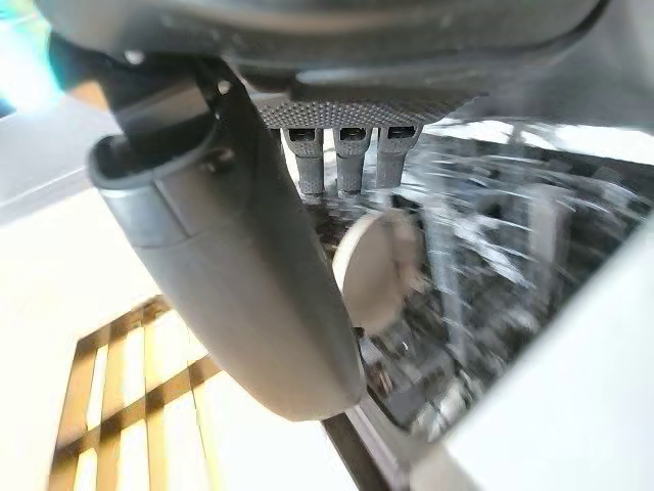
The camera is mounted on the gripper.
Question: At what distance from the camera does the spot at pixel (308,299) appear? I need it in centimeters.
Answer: About 6.8 cm

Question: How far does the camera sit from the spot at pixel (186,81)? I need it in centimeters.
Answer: About 4.6 cm

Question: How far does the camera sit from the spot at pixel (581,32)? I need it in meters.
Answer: About 0.060 m

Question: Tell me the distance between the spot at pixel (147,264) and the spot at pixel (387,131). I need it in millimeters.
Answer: About 114 mm

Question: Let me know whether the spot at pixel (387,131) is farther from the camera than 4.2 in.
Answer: Yes

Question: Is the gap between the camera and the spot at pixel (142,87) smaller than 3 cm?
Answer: No

